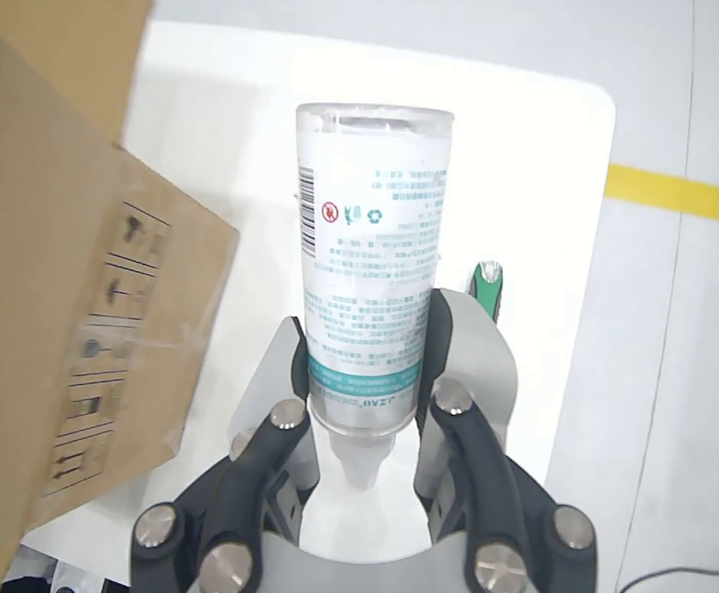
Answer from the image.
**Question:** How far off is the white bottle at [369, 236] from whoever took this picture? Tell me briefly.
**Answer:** Relative to the camera, the white bottle at [369, 236] sits at a depth of 9.1 centimeters.

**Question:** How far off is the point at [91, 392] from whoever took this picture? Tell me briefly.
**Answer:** Relative to the camera, the point at [91, 392] sits at a depth of 23.6 centimeters.

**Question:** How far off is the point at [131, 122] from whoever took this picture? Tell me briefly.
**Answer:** Relative to the camera, the point at [131, 122] sits at a depth of 39.7 centimeters.

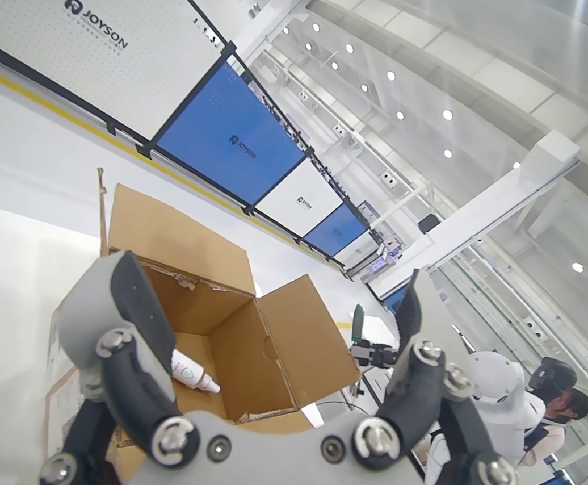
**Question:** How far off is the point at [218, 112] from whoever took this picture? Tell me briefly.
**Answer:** Relative to the camera, the point at [218, 112] sits at a depth of 246.1 centimeters.

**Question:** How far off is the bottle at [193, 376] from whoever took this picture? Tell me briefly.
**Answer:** Relative to the camera, the bottle at [193, 376] sits at a depth of 45.0 centimeters.

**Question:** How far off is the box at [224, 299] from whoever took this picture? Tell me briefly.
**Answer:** Relative to the camera, the box at [224, 299] sits at a depth of 51.8 centimeters.

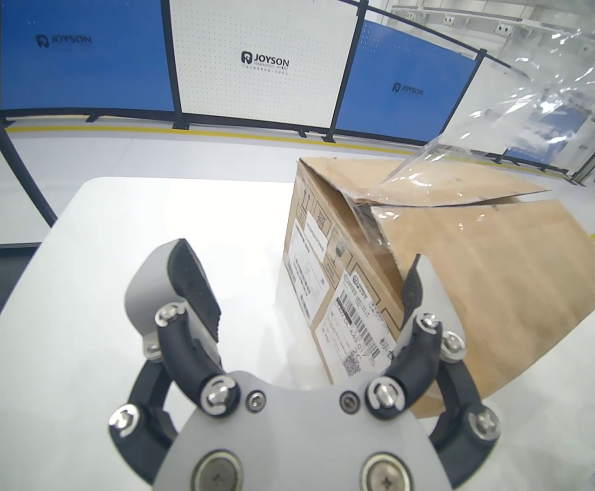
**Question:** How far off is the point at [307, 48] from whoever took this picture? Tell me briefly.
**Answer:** Relative to the camera, the point at [307, 48] sits at a depth of 183.2 centimeters.

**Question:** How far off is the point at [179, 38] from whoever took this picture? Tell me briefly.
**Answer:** Relative to the camera, the point at [179, 38] sits at a depth of 156.4 centimeters.

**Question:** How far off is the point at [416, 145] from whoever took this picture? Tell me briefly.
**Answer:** Relative to the camera, the point at [416, 145] sits at a depth of 283.9 centimeters.

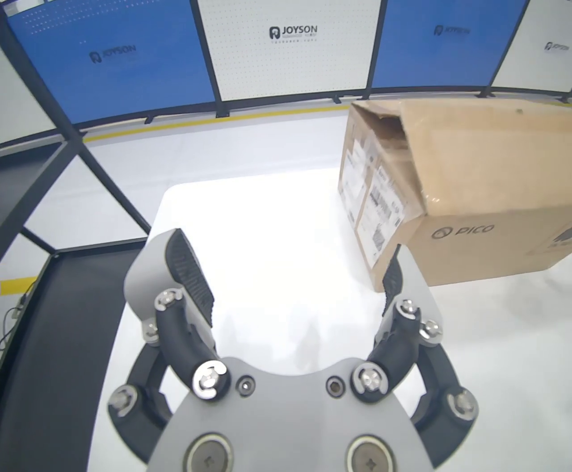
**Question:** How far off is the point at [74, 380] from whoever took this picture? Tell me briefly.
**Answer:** Relative to the camera, the point at [74, 380] sits at a depth of 45.5 centimeters.

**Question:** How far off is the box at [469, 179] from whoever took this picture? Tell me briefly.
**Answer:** Relative to the camera, the box at [469, 179] sits at a depth of 19.0 centimeters.

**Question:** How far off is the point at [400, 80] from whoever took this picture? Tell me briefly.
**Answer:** Relative to the camera, the point at [400, 80] sits at a depth of 207.4 centimeters.

